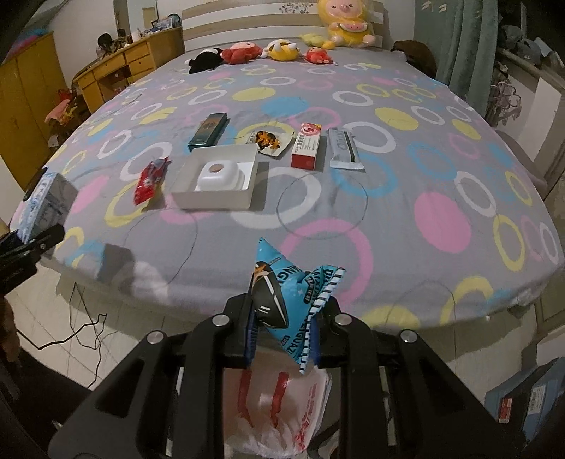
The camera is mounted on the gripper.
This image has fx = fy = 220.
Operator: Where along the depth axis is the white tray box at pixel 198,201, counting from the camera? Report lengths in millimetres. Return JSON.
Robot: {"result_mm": 240}
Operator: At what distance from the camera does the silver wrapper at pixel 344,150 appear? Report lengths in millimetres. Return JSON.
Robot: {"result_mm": 298}
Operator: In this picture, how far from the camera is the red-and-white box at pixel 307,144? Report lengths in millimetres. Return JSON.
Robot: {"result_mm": 290}
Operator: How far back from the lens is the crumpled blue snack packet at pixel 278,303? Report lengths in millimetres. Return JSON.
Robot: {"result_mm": 86}
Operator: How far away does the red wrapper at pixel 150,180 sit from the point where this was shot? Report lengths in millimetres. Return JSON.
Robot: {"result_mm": 254}
